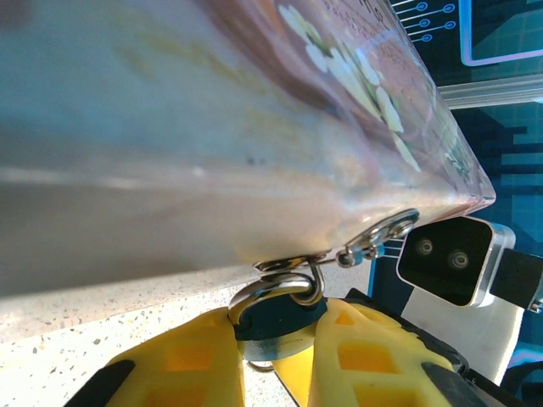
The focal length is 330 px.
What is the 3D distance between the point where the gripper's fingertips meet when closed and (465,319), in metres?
0.114

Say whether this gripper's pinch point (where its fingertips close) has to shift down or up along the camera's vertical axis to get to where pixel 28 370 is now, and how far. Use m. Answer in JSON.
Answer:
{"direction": "down", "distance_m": 0.044}

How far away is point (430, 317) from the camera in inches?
6.62

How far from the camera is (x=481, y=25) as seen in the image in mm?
562

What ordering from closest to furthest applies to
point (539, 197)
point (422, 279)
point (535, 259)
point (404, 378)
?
1. point (404, 378)
2. point (535, 259)
3. point (422, 279)
4. point (539, 197)

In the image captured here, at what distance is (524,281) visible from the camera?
0.143 metres

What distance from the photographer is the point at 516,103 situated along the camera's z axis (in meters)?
0.669

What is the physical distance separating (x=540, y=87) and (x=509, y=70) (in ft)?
0.214

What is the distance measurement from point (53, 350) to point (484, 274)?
0.682ft

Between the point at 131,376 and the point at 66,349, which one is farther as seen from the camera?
the point at 66,349

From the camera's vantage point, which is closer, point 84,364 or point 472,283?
point 472,283

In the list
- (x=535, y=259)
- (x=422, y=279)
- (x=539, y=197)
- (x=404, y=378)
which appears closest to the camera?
(x=404, y=378)

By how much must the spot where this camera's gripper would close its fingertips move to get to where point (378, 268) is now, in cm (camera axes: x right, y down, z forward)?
(23.0, 10.7, 61.8)

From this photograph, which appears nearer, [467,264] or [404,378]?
[404,378]

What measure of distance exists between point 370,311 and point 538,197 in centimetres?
64.5

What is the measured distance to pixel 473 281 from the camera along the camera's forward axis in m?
0.148

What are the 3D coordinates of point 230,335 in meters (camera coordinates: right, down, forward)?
(-0.009, 0.029, 0.072)

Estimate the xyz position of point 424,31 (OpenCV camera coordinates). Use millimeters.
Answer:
(279, -312, 595)

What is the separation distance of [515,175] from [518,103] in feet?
0.505

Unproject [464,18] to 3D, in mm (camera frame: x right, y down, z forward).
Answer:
(327, -313, 553)

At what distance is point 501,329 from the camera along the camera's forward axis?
14.8 cm

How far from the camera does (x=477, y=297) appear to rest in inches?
5.77

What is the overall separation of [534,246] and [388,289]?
0.271 meters

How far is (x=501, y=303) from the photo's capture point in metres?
0.150

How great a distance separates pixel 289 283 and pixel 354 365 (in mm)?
23

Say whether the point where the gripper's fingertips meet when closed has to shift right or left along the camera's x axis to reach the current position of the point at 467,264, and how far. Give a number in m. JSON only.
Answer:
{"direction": "right", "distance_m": 0.089}

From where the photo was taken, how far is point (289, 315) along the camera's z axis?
8.5cm
